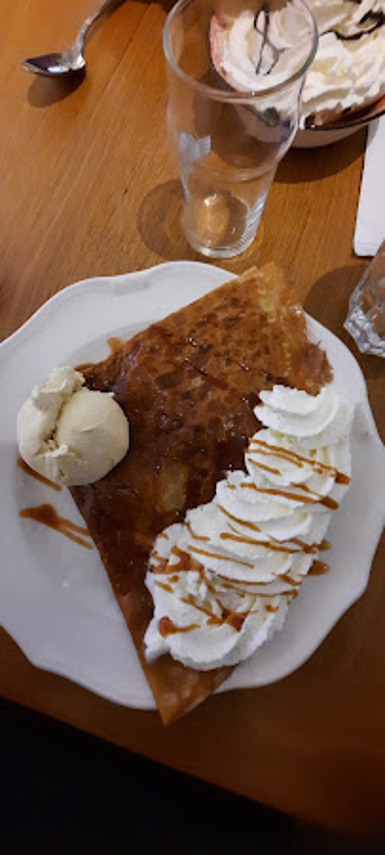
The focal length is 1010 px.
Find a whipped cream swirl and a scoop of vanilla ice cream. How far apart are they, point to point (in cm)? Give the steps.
Whipped cream swirl: at (251, 533), depth ~ 54.0 cm
Scoop of vanilla ice cream: at (71, 431), depth ~ 55.2 cm
Difference in the image plane ~ 11.2 cm
Depth difference = 55.2 - 54.0 = 1.2 cm
Total distance = sqrt(difference in the image plane**2 + depth difference**2) = sqrt(11.2**2 + 1.2**2) = 11.3 cm
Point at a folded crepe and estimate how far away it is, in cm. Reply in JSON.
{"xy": [190, 436], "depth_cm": 58.0}
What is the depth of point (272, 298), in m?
0.601
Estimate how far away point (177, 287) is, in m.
0.611
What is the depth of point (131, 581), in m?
0.562
